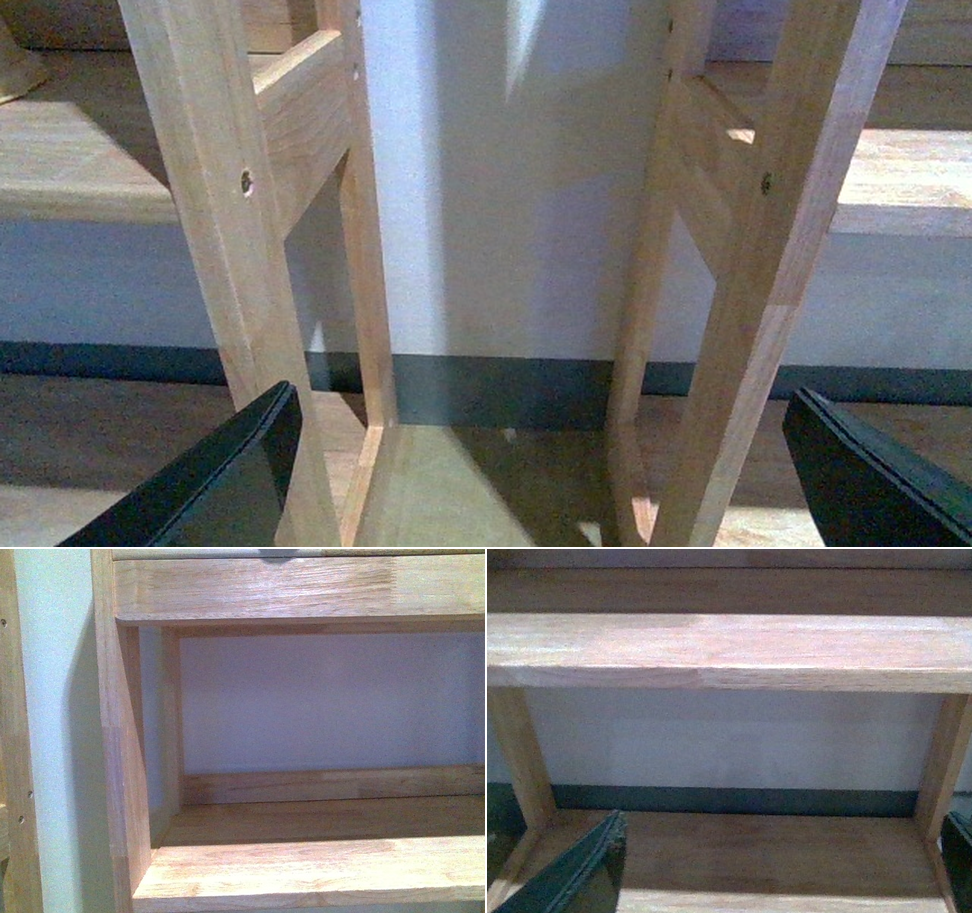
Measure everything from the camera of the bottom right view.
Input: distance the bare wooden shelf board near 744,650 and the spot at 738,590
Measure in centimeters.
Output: 16.5 cm
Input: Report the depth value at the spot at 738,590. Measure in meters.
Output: 0.460 m
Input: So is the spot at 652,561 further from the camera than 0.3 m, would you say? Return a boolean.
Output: True
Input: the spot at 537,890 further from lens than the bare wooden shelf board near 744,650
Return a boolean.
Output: False
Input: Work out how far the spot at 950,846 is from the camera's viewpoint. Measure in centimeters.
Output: 9.4 cm
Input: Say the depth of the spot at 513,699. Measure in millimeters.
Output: 664 mm
